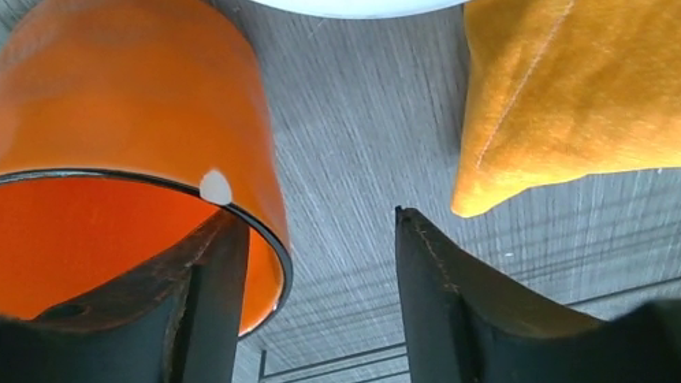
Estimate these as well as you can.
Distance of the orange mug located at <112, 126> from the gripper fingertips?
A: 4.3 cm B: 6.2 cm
B: 6.2 cm
